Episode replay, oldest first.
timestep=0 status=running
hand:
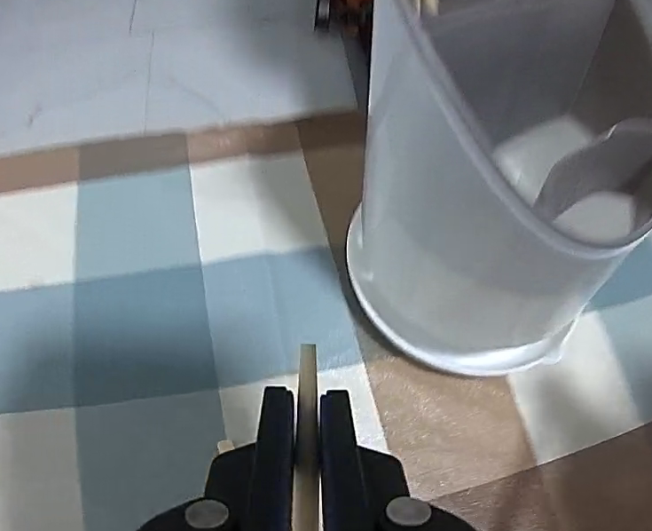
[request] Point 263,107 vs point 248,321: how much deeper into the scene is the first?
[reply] Looks like 27.1 in.
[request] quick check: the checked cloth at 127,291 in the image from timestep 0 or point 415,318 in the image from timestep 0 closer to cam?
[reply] That's point 415,318 in the image from timestep 0.
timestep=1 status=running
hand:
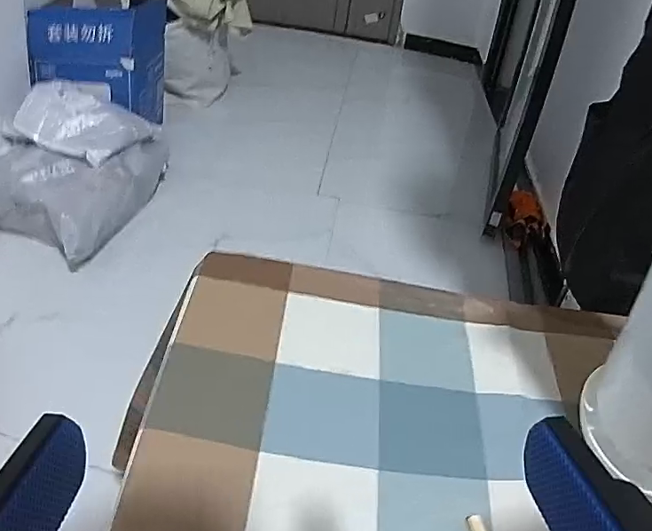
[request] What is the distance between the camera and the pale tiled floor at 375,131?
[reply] Looks like 62.5 in.
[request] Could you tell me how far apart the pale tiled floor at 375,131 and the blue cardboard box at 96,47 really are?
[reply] It comes to 32.9 in.
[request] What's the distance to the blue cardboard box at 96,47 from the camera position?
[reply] Estimated at 43.0 in.
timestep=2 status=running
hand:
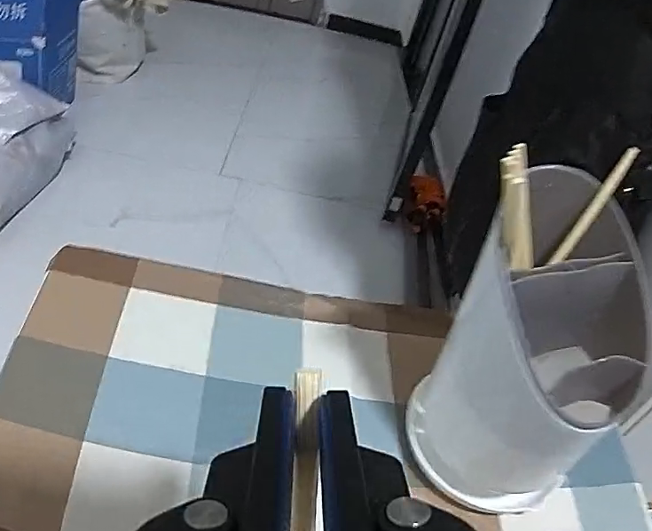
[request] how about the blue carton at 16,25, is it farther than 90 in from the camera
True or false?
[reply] False
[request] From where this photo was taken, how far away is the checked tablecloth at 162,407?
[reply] The camera is 12.0 in from the checked tablecloth at 162,407.
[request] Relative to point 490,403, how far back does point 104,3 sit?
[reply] Depth difference is 40.6 in.
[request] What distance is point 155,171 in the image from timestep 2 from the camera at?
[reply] Somewhere near 47.2 in.
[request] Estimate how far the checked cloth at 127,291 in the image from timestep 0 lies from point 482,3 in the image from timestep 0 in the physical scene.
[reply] roughly 8.1 in
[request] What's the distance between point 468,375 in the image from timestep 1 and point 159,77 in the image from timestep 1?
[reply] Looks like 48.4 in.
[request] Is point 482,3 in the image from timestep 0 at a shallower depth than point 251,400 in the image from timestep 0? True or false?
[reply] True
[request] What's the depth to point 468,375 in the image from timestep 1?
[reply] Somewhere near 13.3 in.
